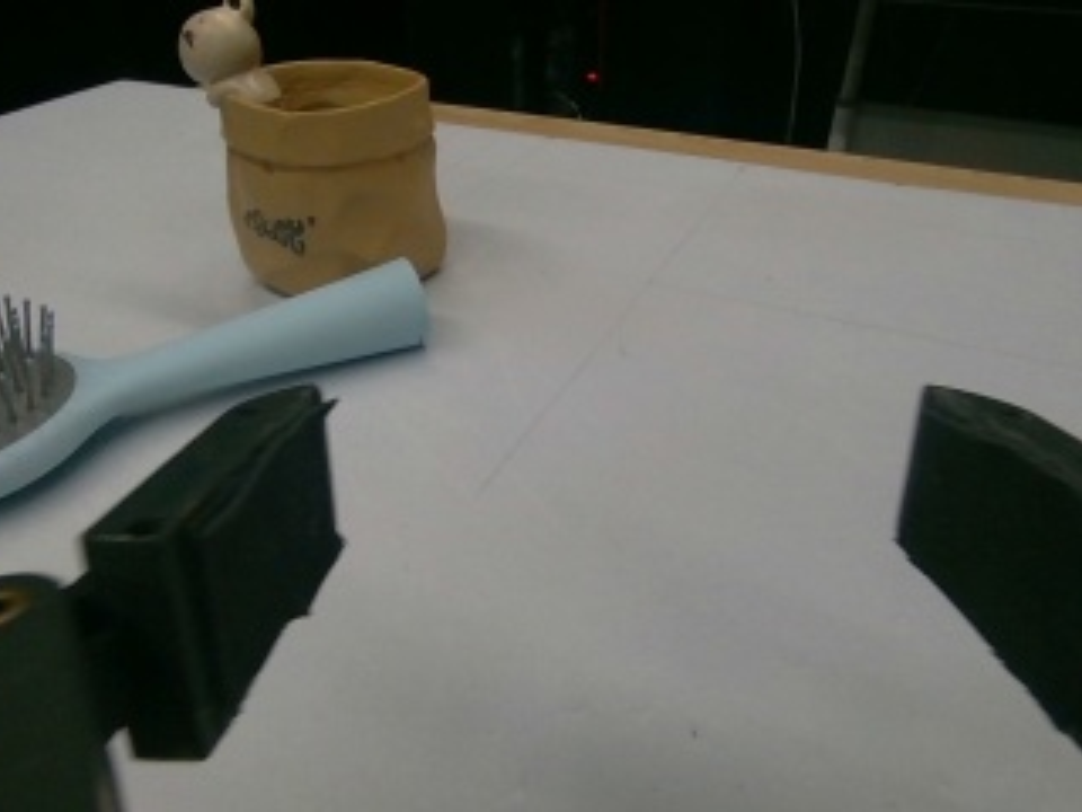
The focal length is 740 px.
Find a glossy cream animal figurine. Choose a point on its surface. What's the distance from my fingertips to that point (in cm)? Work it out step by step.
Where the fingertips would meet: pixel (615, 448), depth ≈ 11.2 cm
Glossy cream animal figurine: pixel (221, 55), depth ≈ 24.6 cm
Ahead = object depth - fingertip depth = 24.6 - 11.2 = 13.4 cm
Right of the fingertips ≈ -12.2 cm
Down from the fingertips ≈ -12.5 cm
Straight-line distance = √(ahead² + right² + down²) = √(13.4² + (-12.2)² + (-12.5)²) = 22.0 cm
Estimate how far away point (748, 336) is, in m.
0.262
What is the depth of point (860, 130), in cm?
155.3
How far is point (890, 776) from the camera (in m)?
0.138
